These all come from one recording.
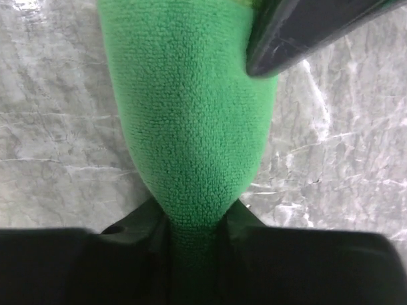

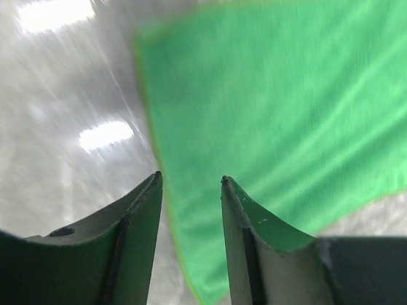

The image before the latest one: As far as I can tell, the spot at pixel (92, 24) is 11.2 cm from the camera.
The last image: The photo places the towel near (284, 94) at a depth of 23.3 cm.
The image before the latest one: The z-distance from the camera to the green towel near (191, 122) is 9.2 cm.
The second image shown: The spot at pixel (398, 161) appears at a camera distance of 30.7 cm.
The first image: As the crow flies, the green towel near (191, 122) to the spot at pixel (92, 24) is 6.6 cm.
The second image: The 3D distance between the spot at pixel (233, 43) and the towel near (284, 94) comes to 6.2 cm.
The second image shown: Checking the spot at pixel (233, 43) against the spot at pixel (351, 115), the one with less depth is the spot at pixel (233, 43).
